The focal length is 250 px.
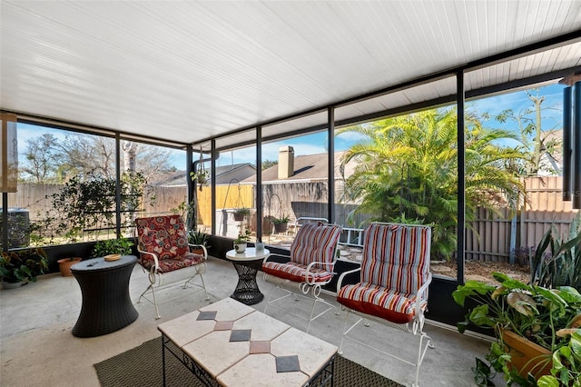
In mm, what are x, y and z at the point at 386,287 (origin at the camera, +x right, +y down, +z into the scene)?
(952, 934, 2475)

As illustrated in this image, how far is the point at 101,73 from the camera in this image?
2670 millimetres

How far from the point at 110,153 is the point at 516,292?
6469mm

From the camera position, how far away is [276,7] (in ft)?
5.76

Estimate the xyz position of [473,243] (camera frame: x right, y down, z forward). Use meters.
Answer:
(2.76, 0.75, 3.76)

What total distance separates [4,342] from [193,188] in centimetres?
434

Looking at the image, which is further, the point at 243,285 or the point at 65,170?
the point at 65,170

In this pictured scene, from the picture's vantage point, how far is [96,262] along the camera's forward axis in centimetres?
275

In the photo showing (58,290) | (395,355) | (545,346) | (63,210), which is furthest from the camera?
(63,210)

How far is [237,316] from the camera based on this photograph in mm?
1966

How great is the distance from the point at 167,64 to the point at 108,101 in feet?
5.14

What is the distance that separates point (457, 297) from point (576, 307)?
2.20 ft

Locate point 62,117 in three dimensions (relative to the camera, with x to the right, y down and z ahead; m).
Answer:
(-3.86, -1.28, 4.20)

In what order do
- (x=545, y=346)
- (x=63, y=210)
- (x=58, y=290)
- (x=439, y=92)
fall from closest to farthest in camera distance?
(x=545, y=346)
(x=439, y=92)
(x=58, y=290)
(x=63, y=210)

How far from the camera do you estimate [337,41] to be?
7.10ft

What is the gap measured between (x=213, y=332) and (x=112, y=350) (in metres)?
1.28

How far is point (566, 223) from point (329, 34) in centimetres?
373

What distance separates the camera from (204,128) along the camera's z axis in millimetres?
4961

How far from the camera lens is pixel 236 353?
4.96 feet

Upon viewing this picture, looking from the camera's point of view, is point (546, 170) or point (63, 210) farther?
point (63, 210)

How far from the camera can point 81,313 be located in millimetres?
2570

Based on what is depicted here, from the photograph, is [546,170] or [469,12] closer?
[469,12]

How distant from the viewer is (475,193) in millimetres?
3639
